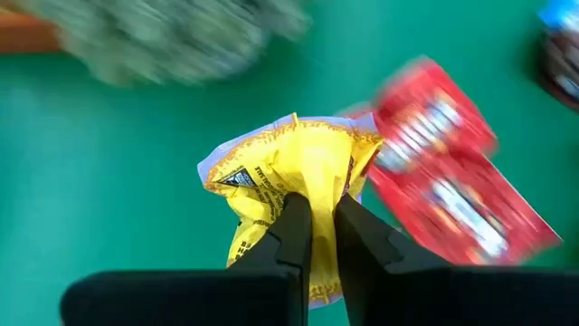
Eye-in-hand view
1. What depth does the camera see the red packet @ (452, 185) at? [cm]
18.8 centimeters
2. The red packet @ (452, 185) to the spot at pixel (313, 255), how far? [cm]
13.6 centimeters
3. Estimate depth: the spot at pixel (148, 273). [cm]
3.6 centimeters
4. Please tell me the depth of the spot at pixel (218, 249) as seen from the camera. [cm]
20.3 centimeters
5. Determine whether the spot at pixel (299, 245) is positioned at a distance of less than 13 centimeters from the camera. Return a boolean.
True
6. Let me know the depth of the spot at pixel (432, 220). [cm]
18.7 centimeters
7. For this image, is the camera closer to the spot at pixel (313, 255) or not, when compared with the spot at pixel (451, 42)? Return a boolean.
True
